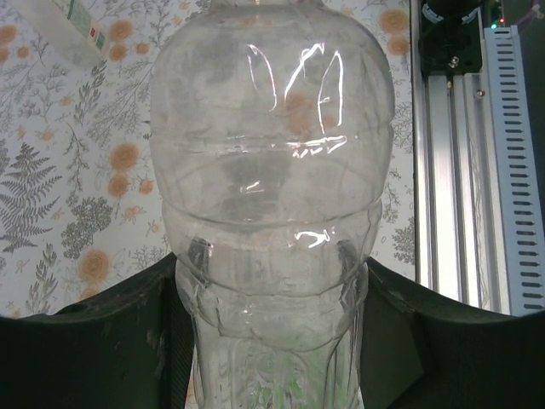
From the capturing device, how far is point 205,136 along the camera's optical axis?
7.8cm

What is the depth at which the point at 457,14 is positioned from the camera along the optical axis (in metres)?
0.42

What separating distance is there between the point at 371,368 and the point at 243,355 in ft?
0.14

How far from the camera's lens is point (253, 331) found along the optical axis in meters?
0.08

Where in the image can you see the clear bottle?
(272, 170)

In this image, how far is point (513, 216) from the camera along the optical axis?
1.198 ft

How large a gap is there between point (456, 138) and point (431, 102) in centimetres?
5.5

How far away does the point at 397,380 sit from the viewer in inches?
3.08

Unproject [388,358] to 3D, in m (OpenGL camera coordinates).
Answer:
(0.030, -0.039, -0.084)

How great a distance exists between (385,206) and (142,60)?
400 mm

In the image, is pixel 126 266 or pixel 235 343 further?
pixel 126 266

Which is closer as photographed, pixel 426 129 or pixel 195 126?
pixel 195 126

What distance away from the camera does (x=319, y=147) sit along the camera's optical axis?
0.08m

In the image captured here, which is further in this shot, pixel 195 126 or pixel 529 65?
pixel 529 65

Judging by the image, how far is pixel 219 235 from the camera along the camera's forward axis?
0.08 m

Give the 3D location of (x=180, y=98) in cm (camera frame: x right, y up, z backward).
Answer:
(-2.1, 2.6, -8.0)

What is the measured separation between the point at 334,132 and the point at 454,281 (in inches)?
13.69

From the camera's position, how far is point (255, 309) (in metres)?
0.08
